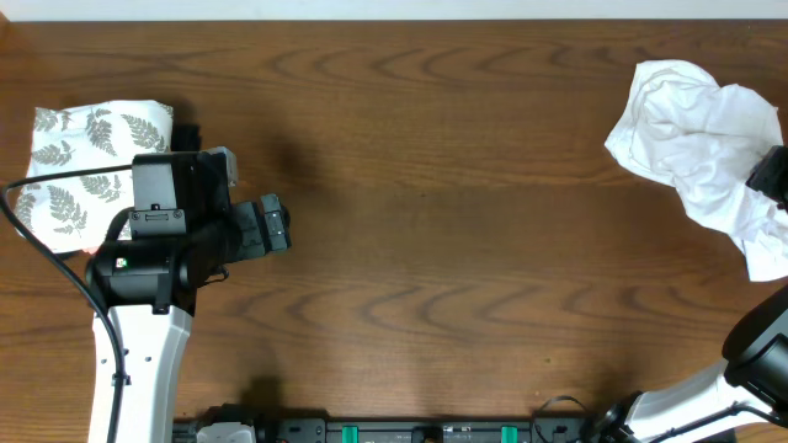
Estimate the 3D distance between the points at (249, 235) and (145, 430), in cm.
25.6
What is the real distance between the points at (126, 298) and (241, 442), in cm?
28.5
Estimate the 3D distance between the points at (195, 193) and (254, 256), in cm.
12.2
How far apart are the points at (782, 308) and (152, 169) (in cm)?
55.6
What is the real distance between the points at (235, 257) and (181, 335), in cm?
17.7
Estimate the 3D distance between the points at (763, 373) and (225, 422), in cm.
56.6
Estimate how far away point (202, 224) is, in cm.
57.4
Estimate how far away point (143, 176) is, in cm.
50.1
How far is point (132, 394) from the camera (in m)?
0.421
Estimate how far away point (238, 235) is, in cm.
62.4
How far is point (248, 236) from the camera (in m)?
0.630
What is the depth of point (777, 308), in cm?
48.1
